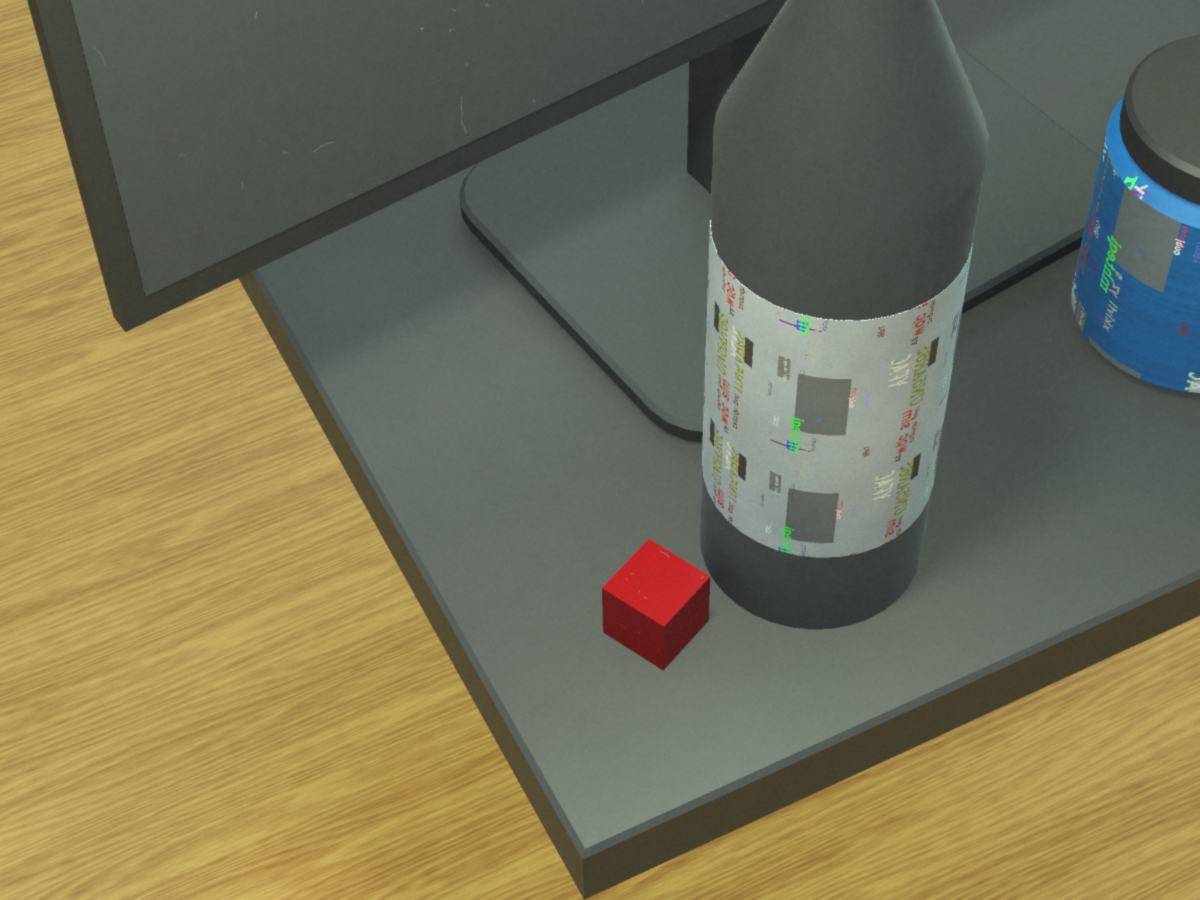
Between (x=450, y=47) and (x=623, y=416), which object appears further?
(x=623, y=416)

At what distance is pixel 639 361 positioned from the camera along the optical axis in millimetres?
785

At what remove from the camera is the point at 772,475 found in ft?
2.183

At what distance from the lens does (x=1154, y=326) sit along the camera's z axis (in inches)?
29.91

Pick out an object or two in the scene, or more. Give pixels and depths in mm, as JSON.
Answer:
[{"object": "cube", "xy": [655, 604], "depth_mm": 697}]

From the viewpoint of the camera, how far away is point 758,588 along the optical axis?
712mm

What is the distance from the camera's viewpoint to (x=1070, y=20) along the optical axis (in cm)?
91.8

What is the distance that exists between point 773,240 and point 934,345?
6.8 centimetres

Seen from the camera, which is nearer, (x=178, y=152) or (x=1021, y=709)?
(x=178, y=152)

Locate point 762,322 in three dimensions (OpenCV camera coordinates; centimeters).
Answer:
(4.6, -3.6, 61.8)

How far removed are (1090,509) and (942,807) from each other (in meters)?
0.799

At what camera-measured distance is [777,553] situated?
0.693 m

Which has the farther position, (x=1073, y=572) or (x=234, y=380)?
(x=234, y=380)

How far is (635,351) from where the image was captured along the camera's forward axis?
0.788 m

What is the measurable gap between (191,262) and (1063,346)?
0.325m

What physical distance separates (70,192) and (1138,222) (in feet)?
4.476

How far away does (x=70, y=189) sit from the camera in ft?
6.319

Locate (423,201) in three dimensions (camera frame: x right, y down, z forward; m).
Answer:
(-0.069, -0.098, 0.854)
